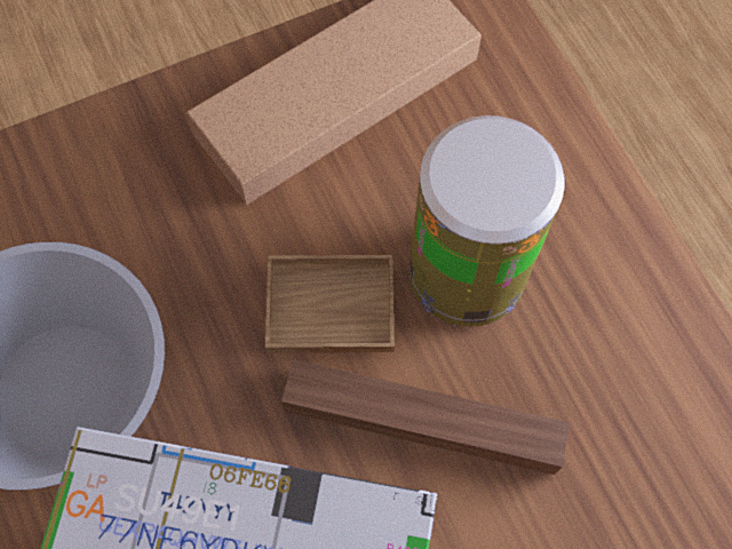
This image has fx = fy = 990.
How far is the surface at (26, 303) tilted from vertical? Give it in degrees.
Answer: 24 degrees
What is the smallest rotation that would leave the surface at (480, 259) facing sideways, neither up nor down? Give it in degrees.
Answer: 0 degrees
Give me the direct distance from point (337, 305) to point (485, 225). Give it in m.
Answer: 0.138 m
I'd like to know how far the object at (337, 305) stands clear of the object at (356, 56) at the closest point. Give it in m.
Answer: 0.039 m
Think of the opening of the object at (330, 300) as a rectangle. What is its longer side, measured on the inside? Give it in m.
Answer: 0.066 m
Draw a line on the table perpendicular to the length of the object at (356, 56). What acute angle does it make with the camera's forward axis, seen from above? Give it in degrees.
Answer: 36 degrees
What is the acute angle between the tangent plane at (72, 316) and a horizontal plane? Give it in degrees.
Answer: 65 degrees
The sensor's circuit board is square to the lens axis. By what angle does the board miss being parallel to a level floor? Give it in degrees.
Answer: 22 degrees
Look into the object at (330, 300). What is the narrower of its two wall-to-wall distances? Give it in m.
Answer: 0.050 m
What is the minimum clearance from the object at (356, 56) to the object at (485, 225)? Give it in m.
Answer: 0.077 m
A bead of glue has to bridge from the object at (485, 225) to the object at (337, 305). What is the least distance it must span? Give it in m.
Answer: 0.009 m
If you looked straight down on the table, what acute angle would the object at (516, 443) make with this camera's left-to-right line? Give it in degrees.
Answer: 13 degrees
